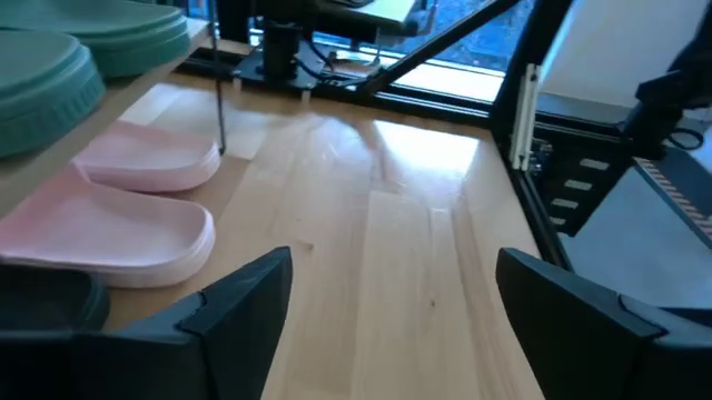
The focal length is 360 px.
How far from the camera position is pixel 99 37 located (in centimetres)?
19.6

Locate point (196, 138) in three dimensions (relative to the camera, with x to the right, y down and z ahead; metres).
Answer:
(-0.175, -0.070, 0.387)

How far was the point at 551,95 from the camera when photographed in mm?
2774

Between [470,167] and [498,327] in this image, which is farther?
[470,167]

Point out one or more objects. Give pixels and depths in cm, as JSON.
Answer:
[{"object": "pink slides", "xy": [111, 222], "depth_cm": 31.9}]

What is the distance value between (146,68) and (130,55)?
1.2 cm

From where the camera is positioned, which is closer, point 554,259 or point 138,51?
point 138,51

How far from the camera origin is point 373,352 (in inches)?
10.70

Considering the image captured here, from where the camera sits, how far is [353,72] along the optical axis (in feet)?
1.986

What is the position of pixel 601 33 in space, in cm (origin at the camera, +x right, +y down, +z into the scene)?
(167.6, -117.7, 246.6)

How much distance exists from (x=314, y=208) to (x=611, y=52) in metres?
3.032

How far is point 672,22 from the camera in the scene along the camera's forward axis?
237.1cm

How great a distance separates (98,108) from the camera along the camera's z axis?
19.2 centimetres

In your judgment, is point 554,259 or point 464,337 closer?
point 464,337

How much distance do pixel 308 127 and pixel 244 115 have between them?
9.0 cm

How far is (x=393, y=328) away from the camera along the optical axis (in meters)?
0.290

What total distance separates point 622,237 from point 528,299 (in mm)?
2083

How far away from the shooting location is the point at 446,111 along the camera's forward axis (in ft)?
1.883
